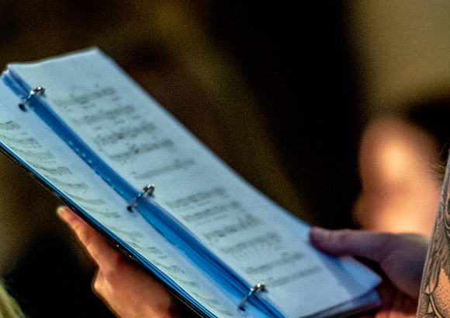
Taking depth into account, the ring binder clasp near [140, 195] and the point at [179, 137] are 8.3 centimeters apart.
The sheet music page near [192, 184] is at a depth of 52.5 centimeters.
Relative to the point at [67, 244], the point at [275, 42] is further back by 20.8 centimeters.
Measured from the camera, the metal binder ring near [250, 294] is 47.3 centimeters away.
